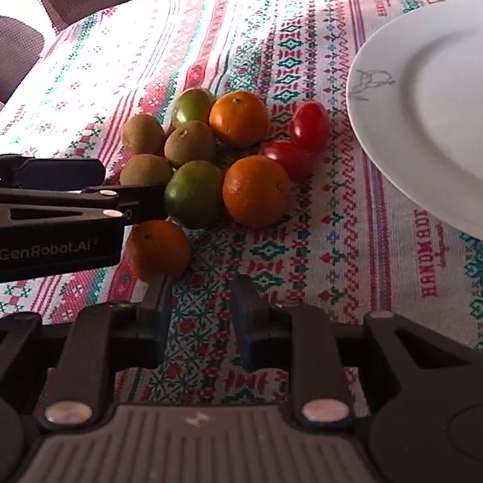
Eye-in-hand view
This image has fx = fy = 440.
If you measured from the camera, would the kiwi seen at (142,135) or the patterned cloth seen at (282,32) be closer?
Pretty sure it's the kiwi.
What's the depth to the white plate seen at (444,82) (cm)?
Looks like 21.4 cm.
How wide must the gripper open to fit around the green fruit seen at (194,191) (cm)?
I'd put it at 2.7 cm.
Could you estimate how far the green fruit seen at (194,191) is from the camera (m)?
About 0.203 m from the camera.
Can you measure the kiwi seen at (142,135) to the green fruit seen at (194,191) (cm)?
The distance is about 6.8 cm.
